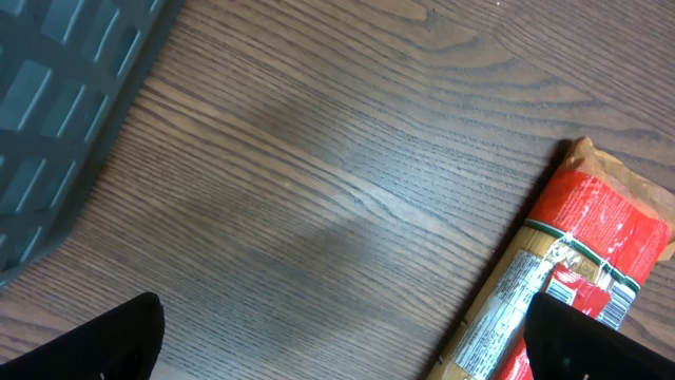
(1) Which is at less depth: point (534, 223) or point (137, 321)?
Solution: Point (137, 321)
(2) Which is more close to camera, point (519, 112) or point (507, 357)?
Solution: Point (507, 357)
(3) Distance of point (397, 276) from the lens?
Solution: 22.6 cm
